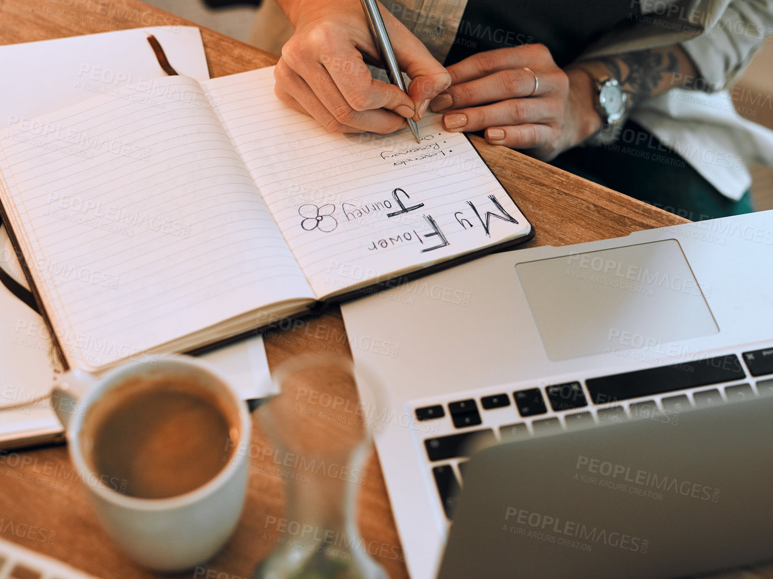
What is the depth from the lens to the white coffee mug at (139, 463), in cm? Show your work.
Edges: (152, 356), (152, 569)
True size parallel to the image plane: about 12.0 cm
Size in pixels = 569 - 356 = 213 px
Focal length: about 710 px
Depth = focal length * true size / size in pixels = 710 * 12.0 / 213 = 40.0 cm
